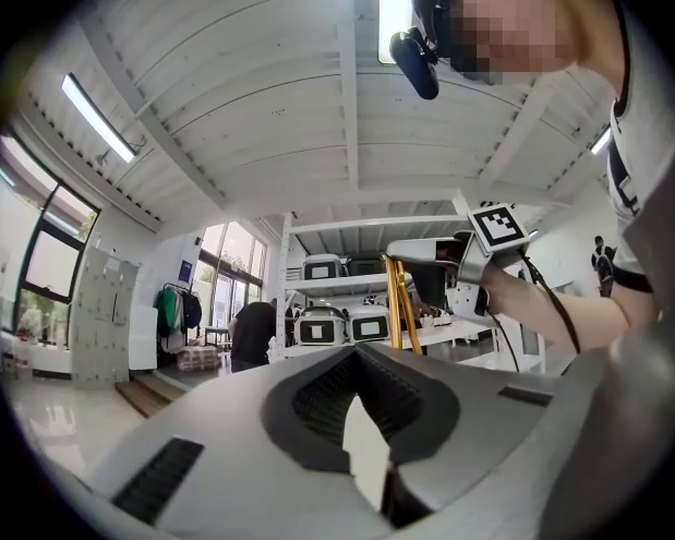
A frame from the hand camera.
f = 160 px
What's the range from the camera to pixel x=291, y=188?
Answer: Roughly 198 centimeters from the viewpoint.
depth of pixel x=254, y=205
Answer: The depth is 198 centimeters.
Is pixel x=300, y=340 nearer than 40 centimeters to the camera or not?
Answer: No
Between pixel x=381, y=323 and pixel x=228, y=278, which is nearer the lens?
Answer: Pixel x=381, y=323, it seems.
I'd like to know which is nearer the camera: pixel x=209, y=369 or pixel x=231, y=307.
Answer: Pixel x=209, y=369, I think.
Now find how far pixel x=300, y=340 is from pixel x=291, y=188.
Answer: Roughly 184 centimeters in a straight line.
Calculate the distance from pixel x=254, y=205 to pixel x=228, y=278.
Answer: Estimated: 307 centimeters.
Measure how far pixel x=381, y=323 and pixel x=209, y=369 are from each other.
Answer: roughly 293 centimeters
